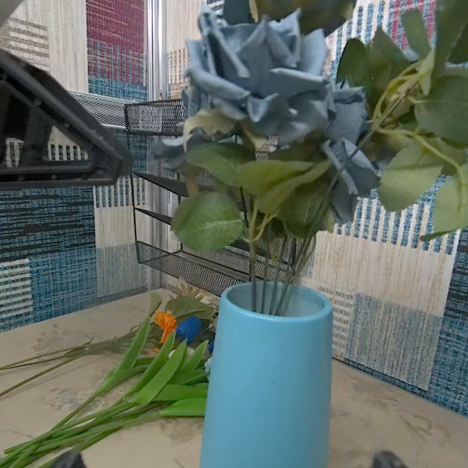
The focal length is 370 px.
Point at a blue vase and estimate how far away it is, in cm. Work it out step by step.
Position in the image: (264, 452)
Opposite edges: (203, 440), (328, 448)
Span in pixels = √((328 - 203)² + (448 - 440)²) = 125 px
Actual span ≈ 8.1 cm
Depth = focal length · actual span / span in pixels = 370 · 8.1 / 125 = 24.0 cm
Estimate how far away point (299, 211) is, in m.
0.204
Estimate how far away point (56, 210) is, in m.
0.754
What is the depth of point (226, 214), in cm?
20.4
